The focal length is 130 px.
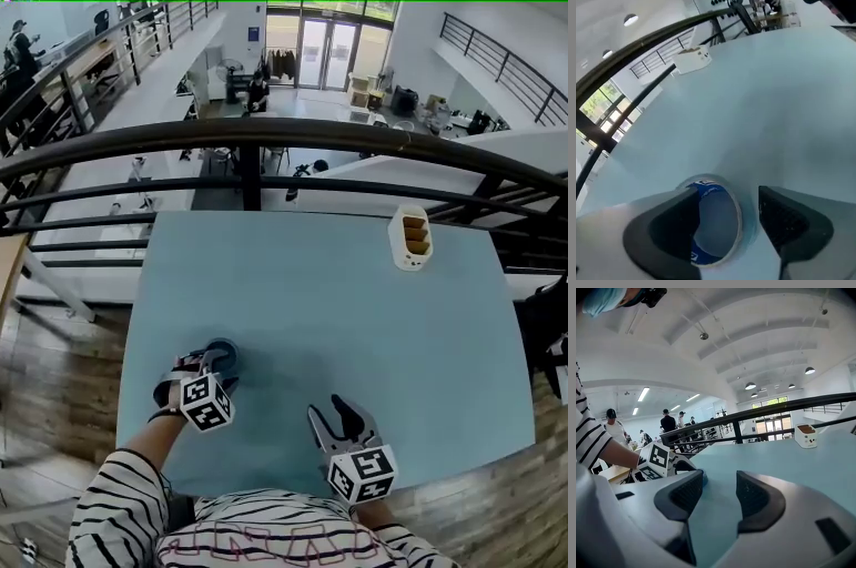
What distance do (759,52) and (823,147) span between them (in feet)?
1.389

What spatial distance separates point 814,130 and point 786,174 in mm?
82

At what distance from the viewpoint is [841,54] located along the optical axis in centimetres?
20.7

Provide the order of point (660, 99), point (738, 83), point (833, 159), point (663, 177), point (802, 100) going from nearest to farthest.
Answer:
point (833, 159) → point (802, 100) → point (663, 177) → point (738, 83) → point (660, 99)

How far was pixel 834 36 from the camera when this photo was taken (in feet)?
0.907

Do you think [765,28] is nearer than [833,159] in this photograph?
No

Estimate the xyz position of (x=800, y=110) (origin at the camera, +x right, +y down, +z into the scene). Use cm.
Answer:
(14.3, -4.9, 18.2)

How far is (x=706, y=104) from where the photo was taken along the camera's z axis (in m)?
0.311

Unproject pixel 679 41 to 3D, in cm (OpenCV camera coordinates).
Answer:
(-164.8, -406.2, 438.1)

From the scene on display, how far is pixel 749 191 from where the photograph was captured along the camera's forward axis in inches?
6.01

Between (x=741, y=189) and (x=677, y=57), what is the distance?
0.599 meters

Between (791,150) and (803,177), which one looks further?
(791,150)

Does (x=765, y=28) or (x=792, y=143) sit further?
(x=765, y=28)

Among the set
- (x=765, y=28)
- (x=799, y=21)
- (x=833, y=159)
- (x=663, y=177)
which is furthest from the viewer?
(x=799, y=21)

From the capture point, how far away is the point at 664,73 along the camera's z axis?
665mm

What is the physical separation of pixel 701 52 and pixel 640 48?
1.058 feet

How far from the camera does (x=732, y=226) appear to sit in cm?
13.4

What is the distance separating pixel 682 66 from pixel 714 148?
1.647 feet

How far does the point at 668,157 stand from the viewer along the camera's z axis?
0.257 meters

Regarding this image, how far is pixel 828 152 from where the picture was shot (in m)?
0.128

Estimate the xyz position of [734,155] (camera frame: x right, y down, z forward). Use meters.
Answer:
(0.029, 0.024, 0.193)

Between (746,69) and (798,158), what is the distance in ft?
1.025

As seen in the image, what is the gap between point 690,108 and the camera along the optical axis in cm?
33.6
